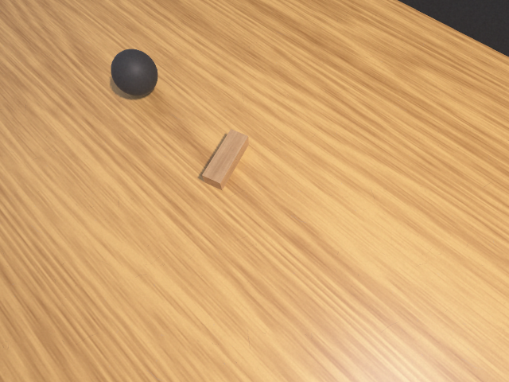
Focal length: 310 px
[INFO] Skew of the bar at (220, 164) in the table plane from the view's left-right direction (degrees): 64
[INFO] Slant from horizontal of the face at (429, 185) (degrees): 0
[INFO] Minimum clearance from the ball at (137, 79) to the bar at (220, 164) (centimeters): 12.2
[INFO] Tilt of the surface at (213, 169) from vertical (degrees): 90
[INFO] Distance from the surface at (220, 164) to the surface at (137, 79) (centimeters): 15.1
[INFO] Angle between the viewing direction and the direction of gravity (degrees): 24
